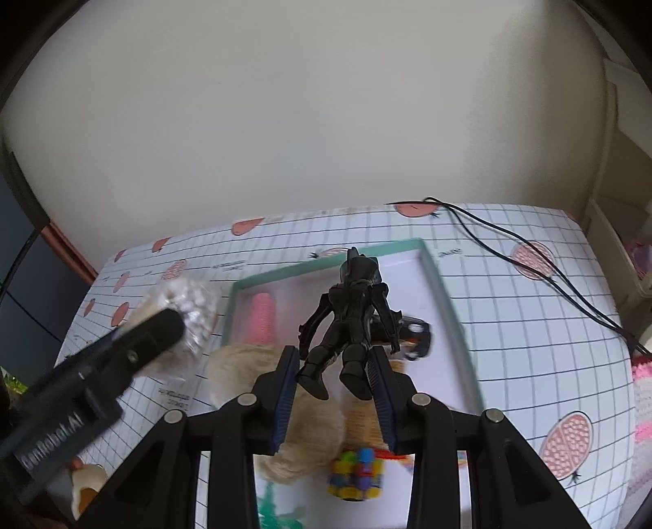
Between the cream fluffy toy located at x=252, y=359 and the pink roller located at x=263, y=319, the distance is 8 cm.
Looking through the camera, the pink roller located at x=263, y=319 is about 26 cm away.
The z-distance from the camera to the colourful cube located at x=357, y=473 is 14 cm.
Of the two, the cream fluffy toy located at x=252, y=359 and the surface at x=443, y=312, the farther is the surface at x=443, y=312.
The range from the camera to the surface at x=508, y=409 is 16 cm.
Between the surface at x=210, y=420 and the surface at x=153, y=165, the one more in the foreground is the surface at x=210, y=420.
